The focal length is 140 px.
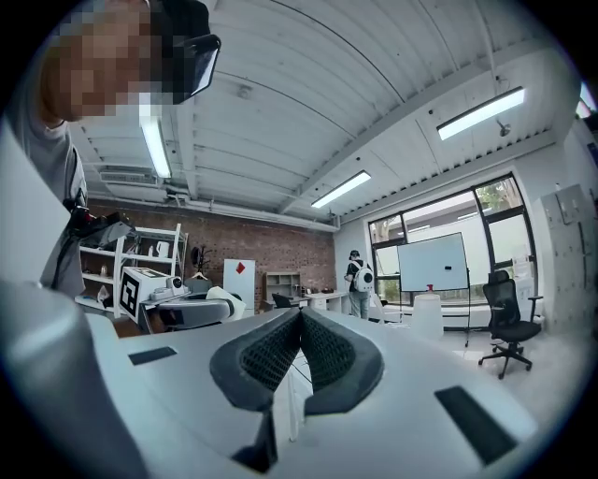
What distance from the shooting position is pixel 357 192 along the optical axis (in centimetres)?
286.2

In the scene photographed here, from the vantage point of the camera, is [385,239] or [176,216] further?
[385,239]

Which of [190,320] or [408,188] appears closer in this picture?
[190,320]

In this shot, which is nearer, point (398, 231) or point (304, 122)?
point (304, 122)

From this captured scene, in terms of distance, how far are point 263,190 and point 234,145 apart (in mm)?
1183

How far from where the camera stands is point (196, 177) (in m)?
2.12

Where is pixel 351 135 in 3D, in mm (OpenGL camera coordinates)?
(647, 1309, -1495)

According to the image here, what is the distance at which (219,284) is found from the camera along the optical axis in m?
2.52

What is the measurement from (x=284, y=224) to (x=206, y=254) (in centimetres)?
199.4

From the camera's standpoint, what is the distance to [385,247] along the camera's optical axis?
3.30 meters

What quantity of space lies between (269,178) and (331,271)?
3.12m

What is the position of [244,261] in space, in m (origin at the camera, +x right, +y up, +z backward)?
(-0.967, -0.391, -2.319)

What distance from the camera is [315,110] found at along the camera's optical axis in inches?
47.37

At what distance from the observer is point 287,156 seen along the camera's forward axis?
74.77 inches

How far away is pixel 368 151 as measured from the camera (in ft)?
5.67

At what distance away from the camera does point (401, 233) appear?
2.99 meters

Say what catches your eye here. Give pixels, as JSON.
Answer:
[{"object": "office chair", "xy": [510, 326]}]

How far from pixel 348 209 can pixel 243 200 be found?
2.71m
